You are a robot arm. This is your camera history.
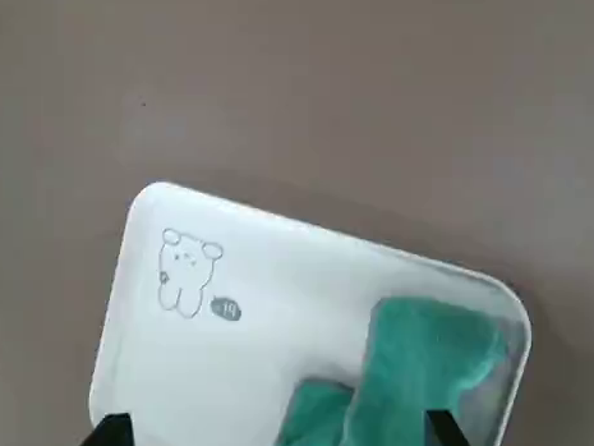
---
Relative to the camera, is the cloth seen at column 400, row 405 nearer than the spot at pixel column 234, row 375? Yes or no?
yes

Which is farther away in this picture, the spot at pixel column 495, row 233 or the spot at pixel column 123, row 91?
the spot at pixel column 123, row 91

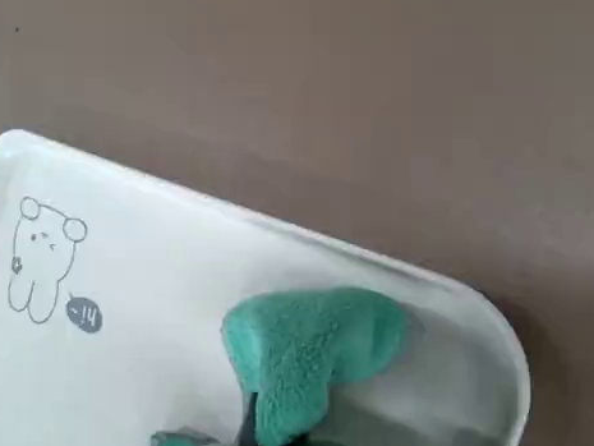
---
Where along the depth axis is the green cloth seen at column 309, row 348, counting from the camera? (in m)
roughly 0.140 m

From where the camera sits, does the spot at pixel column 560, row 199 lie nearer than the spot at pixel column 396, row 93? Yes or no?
yes

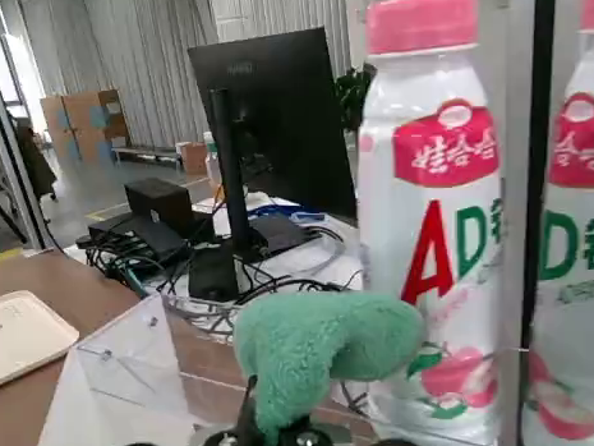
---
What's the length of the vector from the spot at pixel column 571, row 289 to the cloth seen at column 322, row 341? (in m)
roughly 0.096 m

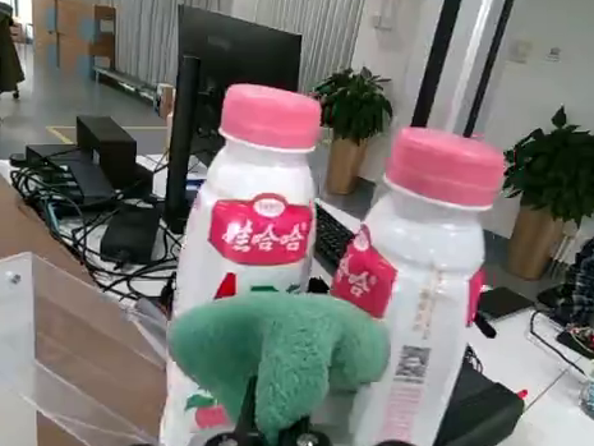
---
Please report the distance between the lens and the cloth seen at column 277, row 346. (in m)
roughly 0.134 m

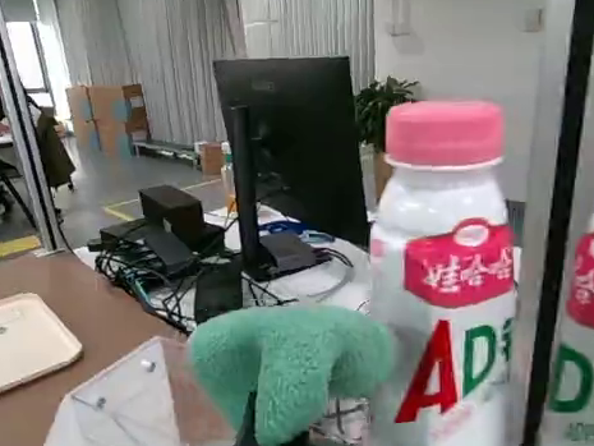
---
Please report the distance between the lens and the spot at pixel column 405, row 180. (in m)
roughly 0.173 m

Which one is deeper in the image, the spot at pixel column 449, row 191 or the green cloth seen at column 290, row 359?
the spot at pixel column 449, row 191

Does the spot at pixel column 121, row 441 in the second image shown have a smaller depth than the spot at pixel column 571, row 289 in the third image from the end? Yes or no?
no

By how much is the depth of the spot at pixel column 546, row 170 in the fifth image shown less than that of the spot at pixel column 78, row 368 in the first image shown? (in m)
0.191 m

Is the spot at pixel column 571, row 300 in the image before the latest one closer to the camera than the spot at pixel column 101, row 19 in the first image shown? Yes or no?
no

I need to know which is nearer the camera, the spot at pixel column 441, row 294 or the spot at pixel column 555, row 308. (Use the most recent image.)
the spot at pixel column 441, row 294

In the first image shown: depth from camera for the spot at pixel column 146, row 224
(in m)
roughly 0.405 m

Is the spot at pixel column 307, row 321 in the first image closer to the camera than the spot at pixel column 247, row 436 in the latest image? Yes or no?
no

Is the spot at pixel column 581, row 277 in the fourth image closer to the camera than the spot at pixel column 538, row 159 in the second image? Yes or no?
no

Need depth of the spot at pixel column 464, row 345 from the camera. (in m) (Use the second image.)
roughly 0.161 m

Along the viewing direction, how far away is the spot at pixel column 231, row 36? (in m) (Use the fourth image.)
roughly 0.932 m

